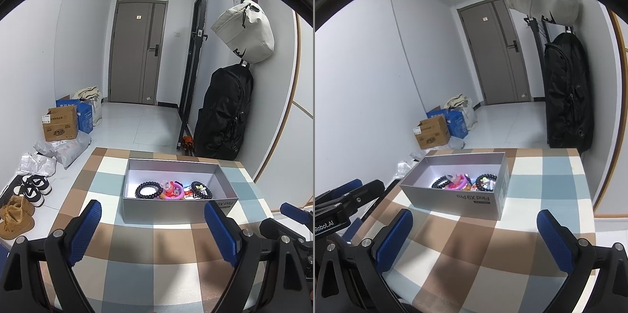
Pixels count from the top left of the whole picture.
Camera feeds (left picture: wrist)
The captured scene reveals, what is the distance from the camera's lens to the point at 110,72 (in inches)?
82.96

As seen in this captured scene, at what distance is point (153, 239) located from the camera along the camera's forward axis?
0.198m

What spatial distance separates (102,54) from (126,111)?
1.070m

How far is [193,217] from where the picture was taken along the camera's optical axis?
218mm

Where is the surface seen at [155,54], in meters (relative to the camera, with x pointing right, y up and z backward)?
(-0.004, 1.632, -1.967)

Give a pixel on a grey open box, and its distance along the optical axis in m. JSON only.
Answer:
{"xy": [152, 212], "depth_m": 0.202}

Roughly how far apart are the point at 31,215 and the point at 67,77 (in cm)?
125.4

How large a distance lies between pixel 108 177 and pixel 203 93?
3.638ft

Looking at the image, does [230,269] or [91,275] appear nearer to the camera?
[91,275]

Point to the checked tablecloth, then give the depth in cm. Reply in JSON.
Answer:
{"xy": [152, 265], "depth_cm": 16.2}

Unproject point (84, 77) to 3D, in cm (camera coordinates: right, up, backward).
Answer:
(-86.7, 97.8, -146.1)

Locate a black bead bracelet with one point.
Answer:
[148,190]

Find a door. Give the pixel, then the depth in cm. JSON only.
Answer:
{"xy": [138, 53], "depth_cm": 195.0}

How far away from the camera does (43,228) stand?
0.507 m

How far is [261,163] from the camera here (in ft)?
1.414

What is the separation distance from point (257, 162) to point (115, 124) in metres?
1.469

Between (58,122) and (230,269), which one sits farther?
(58,122)

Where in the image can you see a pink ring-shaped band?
[175, 195]

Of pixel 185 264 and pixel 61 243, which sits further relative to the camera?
pixel 185 264

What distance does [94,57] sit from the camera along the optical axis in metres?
1.591

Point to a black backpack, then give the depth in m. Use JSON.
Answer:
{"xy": [225, 113], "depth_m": 0.491}

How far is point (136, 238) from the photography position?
0.196m

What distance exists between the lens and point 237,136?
52.6cm
